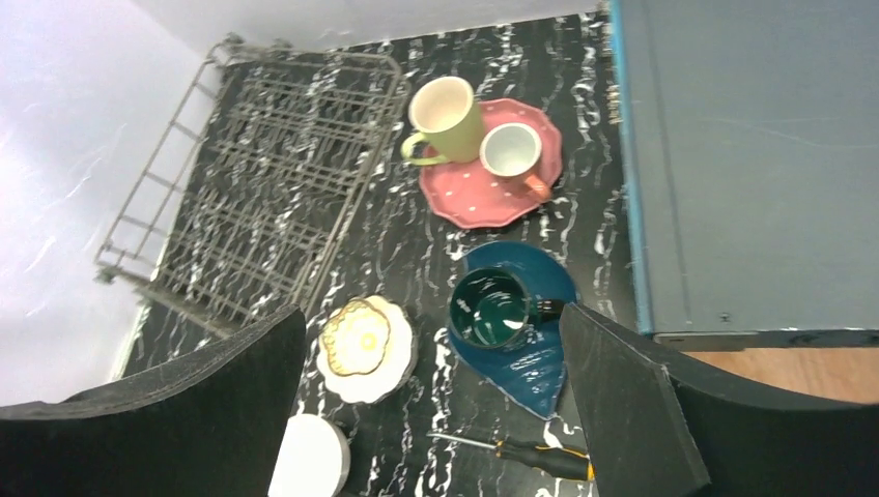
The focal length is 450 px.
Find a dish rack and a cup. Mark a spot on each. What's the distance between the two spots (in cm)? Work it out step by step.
Dish rack: pixel (230, 227), depth ≈ 77.5 cm
Cup: pixel (444, 108), depth ≈ 56.9 cm
Offset across the image ≈ 39.3 cm
Depth offset = 77.5 - 56.9 = 20.6 cm
Straight-line distance = √(offset across the image² + depth offset²) = √(39.3² + 20.6²) = 44.4 cm
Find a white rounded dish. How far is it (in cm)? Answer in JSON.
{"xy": [361, 388], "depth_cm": 54.6}
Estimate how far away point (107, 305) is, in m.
0.809
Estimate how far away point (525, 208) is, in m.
0.578
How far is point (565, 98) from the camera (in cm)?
62.2
